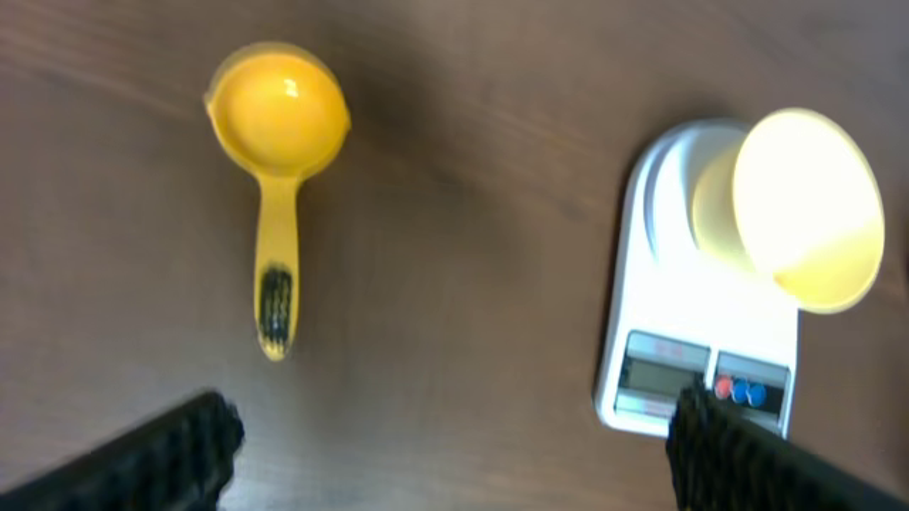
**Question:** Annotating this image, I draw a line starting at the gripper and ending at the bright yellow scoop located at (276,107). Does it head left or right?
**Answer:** left

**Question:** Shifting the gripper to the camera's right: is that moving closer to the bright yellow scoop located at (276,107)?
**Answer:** no

